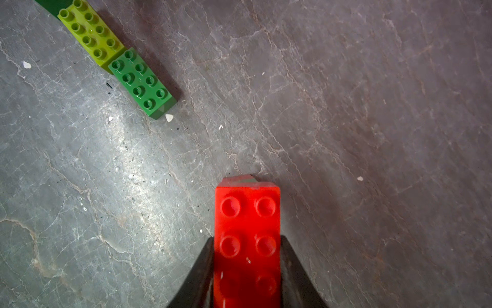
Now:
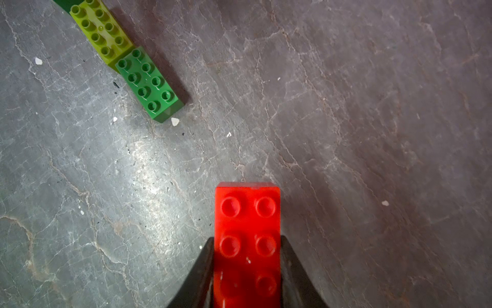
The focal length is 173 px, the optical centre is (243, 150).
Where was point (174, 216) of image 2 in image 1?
[175, 205]
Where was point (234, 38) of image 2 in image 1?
[220, 37]
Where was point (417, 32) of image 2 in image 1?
[381, 28]
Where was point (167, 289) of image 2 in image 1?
[173, 271]
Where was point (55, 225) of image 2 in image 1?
[58, 223]
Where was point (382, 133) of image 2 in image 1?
[355, 118]
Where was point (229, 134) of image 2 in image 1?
[221, 126]
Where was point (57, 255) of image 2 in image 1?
[63, 251]
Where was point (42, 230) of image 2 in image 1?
[46, 229]
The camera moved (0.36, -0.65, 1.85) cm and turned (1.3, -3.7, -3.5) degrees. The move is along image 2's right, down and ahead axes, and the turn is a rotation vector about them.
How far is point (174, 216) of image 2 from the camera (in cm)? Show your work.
Same point in image 1: (175, 205)
Lens distortion: small
With the camera's turn undone = (175, 205) rotated by (-1.3, 3.7, 3.5) degrees = (184, 204)
Disparity in y = 204 - 216 = -12 px
Pixels from centre = 204 - 150 = 54 px
Depth = (focal length · move down - pixels from centre · move ahead) / disparity = (173 · (-0.65) - 54 · 1.85) / (-12) = (-112.45 - 99.9) / (-12) = -212.35 / (-12) = 17.7 cm
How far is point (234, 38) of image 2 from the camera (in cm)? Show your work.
Same point in image 1: (220, 37)
Lens distortion: small, but non-square pixels can throw off triangulation
Depth by eye ≈ 19.3 cm
